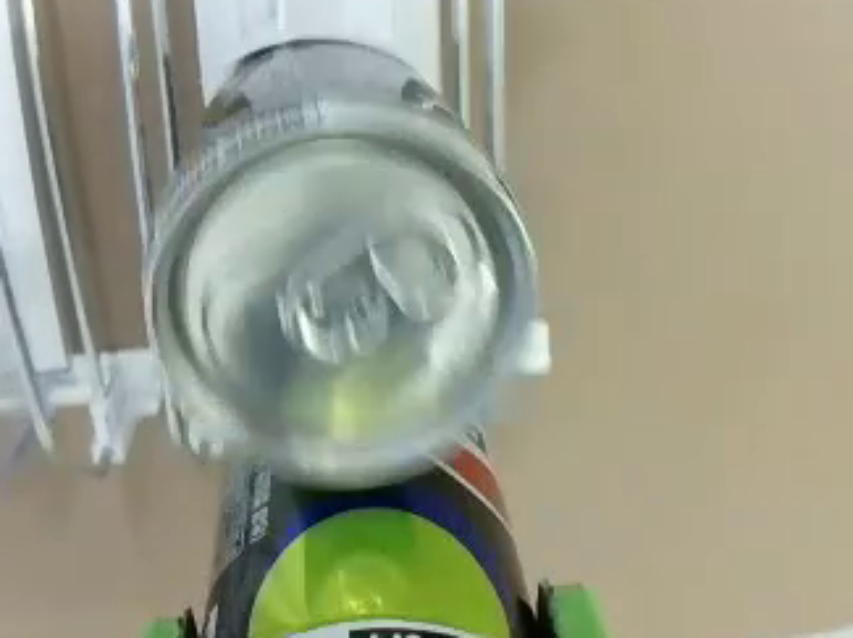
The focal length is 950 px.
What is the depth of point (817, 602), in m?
0.359
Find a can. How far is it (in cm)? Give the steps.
Pixel: (342, 274)
Edges: (174, 190), (520, 354)
Size in the image = sqrt((520 - 174)**2 + (354 - 190)**2) = 383 px
Physical size ~ 5.3 cm
Depth = focal length * physical size / size in the image = 950 * 5.3 / 383 = 13.1 cm
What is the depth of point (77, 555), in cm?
32.7
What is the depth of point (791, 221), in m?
0.279
